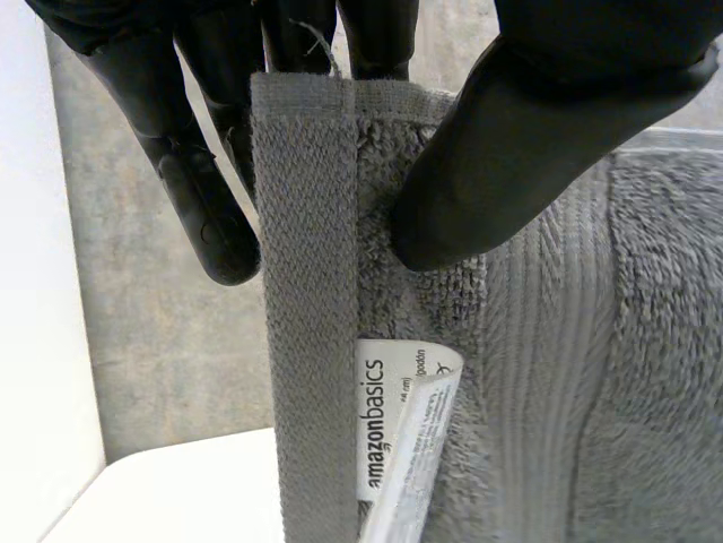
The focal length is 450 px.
Check whether the distance from the camera to the point at (96, 274) is below 40 cm. (yes/no)
Answer:
No.
Is it more than 70 cm from the camera to the point at (38, 328)? (yes/no)
Answer:
No.
Let me know the depth of the point at (95, 96). Answer in a sentence.
Answer:
From the lens, the point at (95, 96) is about 63.0 cm away.
The point at (25, 393) closer than 90 cm to the lens? (yes/no)
Answer:
Yes.
Give me the range from the camera to the point at (175, 411). Answer in a sentence.
Answer:
The distance from the camera to the point at (175, 411) is 66.3 cm.
